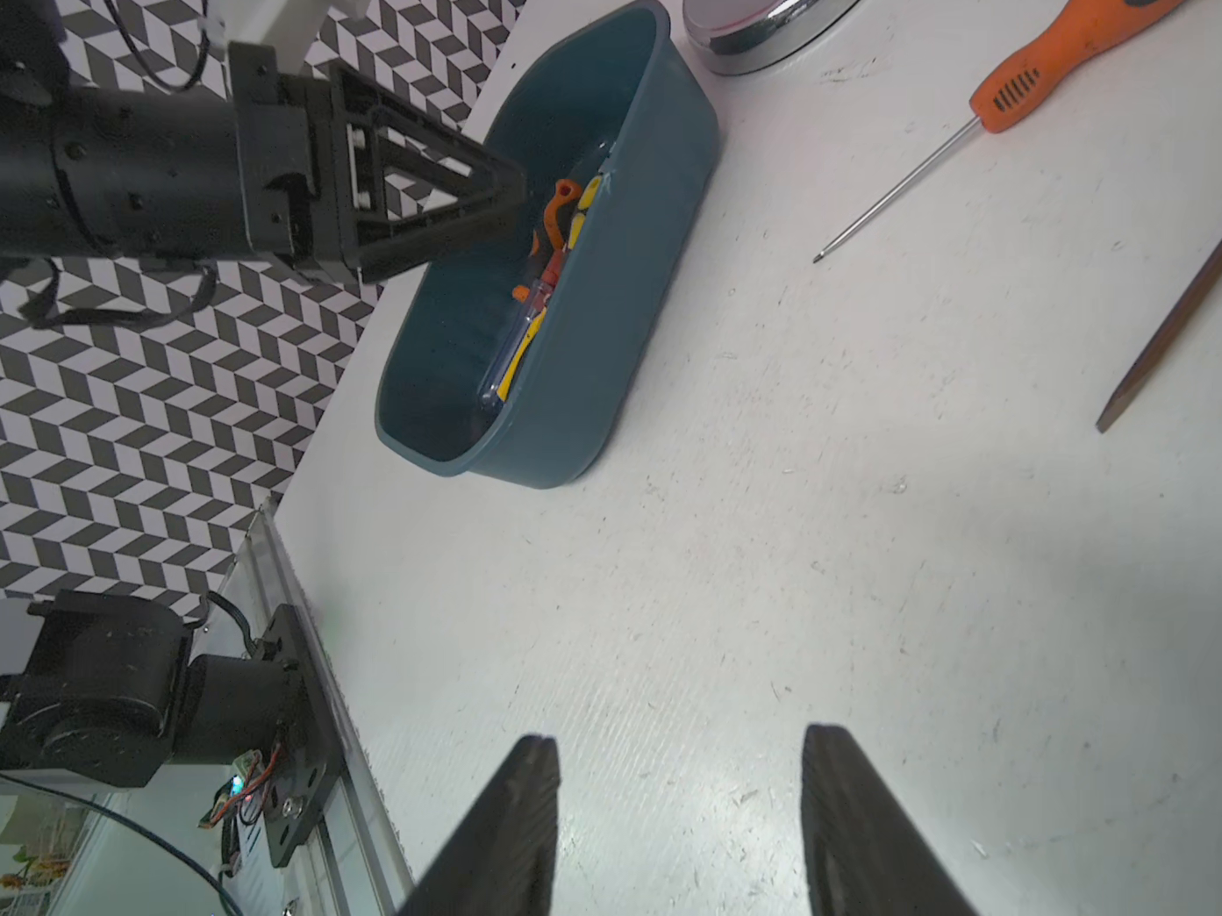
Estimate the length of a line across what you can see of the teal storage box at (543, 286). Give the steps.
Actual size ~ 21.7 cm
Endpoints: (467, 470), (662, 4)
Apparent size = sqrt((662 - 467)**2 + (470 - 4)**2) = 505 px
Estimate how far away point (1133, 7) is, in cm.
17.5
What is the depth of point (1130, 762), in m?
0.131
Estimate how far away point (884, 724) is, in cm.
16.6
